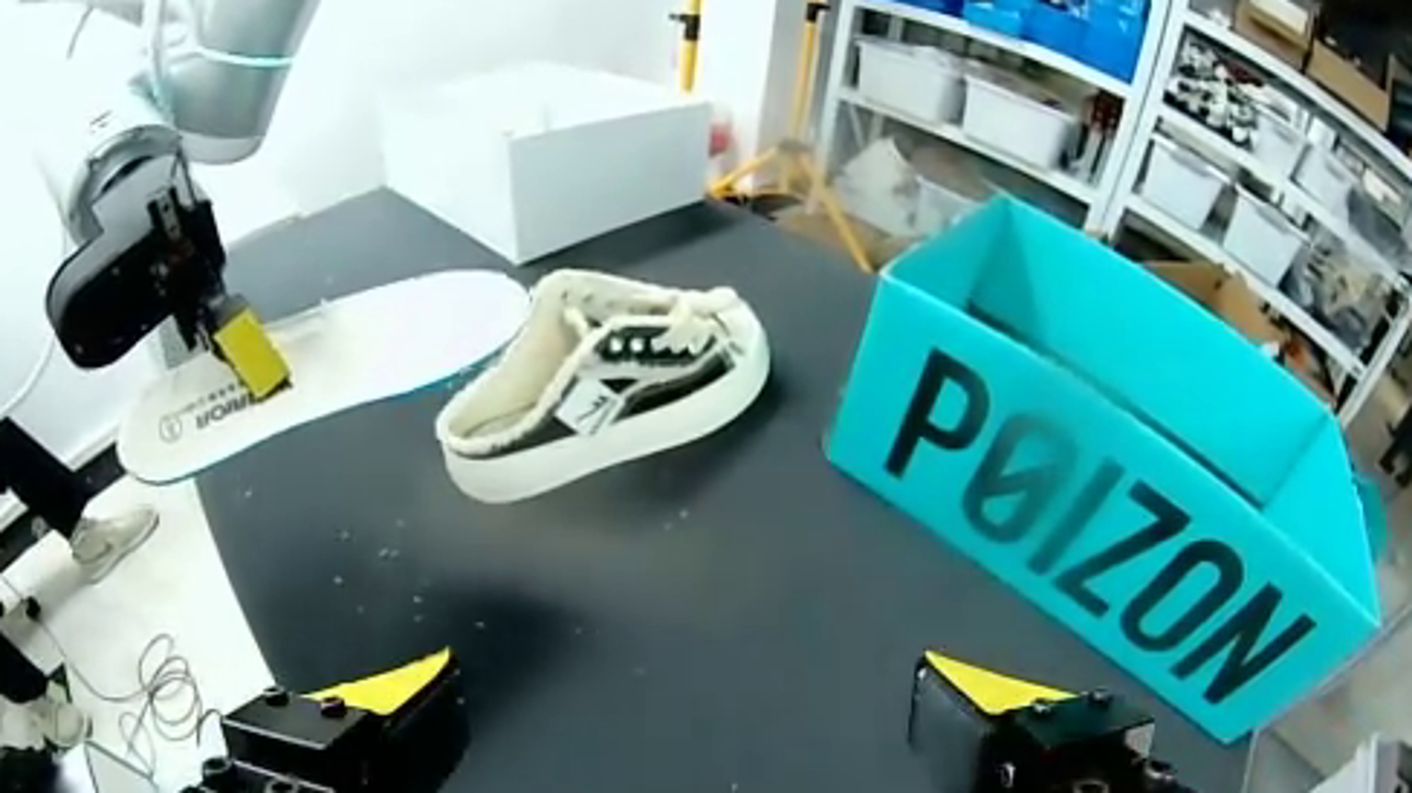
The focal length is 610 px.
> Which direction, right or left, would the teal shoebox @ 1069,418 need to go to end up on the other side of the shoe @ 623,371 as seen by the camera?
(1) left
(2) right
(1) left
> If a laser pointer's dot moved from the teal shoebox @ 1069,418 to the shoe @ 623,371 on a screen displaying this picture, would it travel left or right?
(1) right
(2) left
(2) left
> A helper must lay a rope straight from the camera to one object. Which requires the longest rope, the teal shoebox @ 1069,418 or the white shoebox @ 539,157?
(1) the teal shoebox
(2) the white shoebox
(2) the white shoebox
